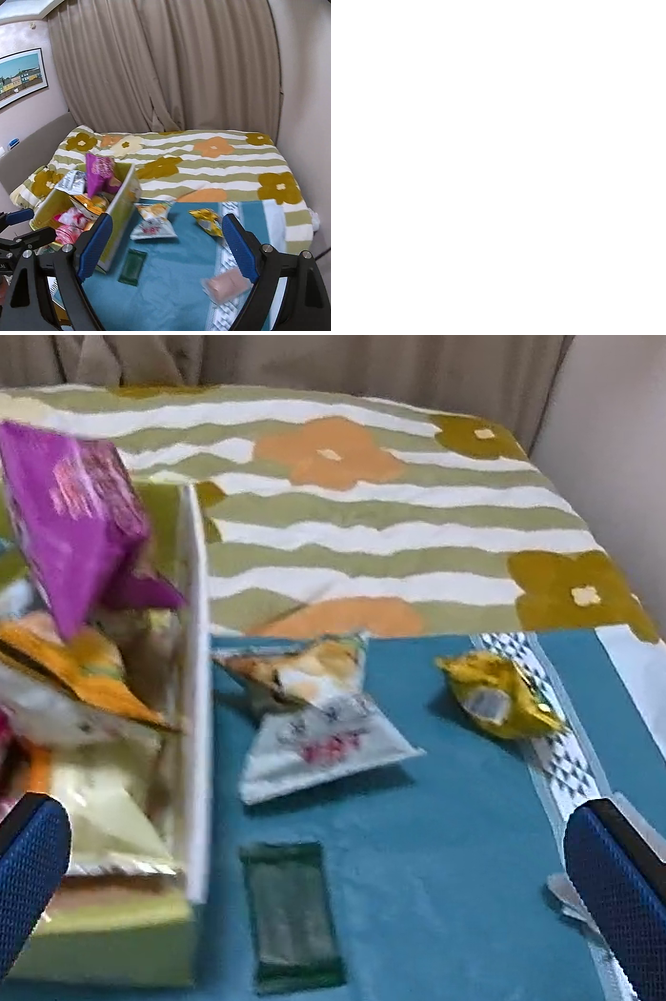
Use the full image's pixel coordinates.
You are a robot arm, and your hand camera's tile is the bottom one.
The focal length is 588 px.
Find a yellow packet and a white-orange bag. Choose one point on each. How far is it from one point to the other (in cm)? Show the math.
Yellow packet: pixel (497, 695), depth ≈ 45.3 cm
White-orange bag: pixel (321, 728), depth ≈ 38.2 cm
Offset across the image ≈ 14.2 cm
Depth offset = 45.3 − 38.2 = 7.1 cm
Straight-line distance = √(offset across the image² + depth offset²) = √(14.2² + 7.1²) = 15.9 cm
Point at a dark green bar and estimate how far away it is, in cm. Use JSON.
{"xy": [292, 919], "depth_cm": 33.9}
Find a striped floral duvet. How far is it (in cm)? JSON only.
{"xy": [369, 500], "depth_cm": 109.7}
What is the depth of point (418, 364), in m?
1.35
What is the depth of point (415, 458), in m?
1.23
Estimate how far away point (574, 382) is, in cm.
132.1
